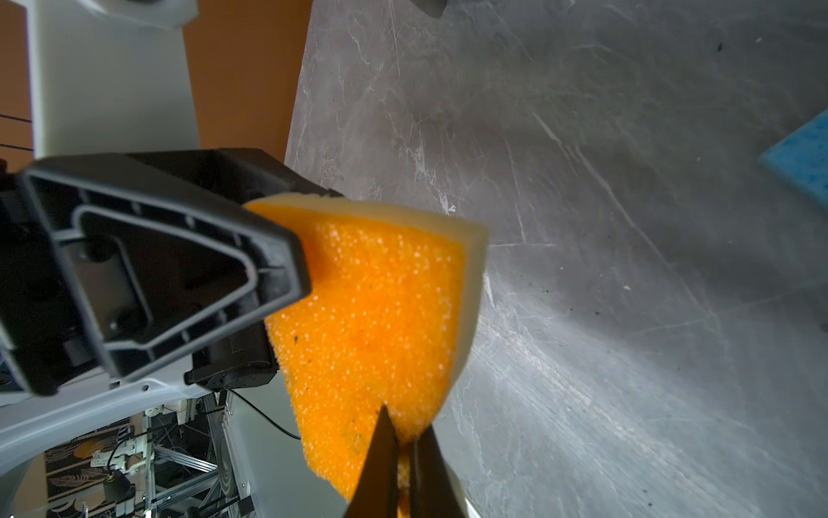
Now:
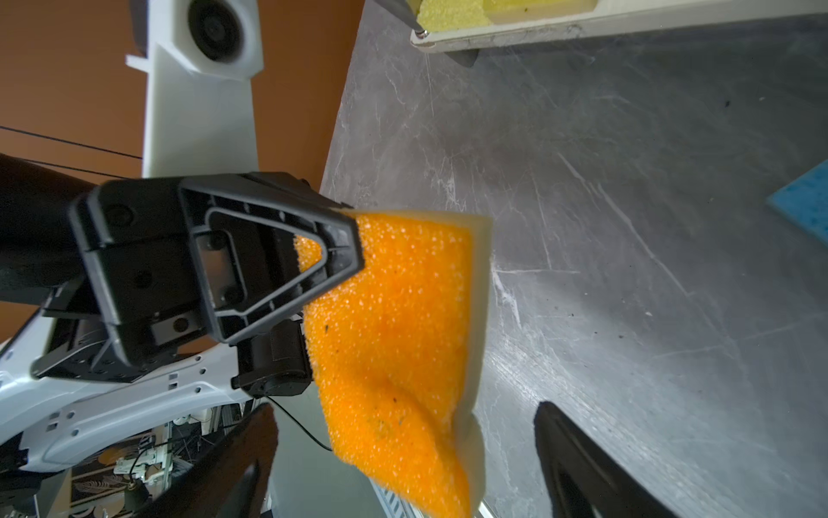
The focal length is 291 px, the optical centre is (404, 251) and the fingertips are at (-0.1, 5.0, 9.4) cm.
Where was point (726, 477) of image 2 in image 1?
[703, 456]
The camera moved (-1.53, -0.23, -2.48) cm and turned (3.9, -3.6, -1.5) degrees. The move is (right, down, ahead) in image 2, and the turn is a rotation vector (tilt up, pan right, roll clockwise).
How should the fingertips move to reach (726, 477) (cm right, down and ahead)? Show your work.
In image 1: (703, 456)
Lens distortion: small
With the camera's turn undone = (703, 456) rotated by (-3.9, 3.6, 1.5) degrees = (756, 513)
Disparity in y = 513 - 477 = 36 px
Pixels from centre = 513 - 251 = 262 px
Depth = (focal length · move down - pixels from centre · move ahead) / disparity = (291 · (-0.23) - 262 · (-2.48)) / 36 = (-66.93 - (-649.76)) / 36 = 582.83 / 36 = 16.2 cm
Right of the camera ≈ 18.0 cm
Down from the camera ≈ 11.8 cm
From the fingertips = (right, down, depth) - fingertips = (18.0, 11.8, 16.2) - (-0.1, 5.0, 9.4) = (18.1, 6.8, 6.8) cm
Between the fingers? no
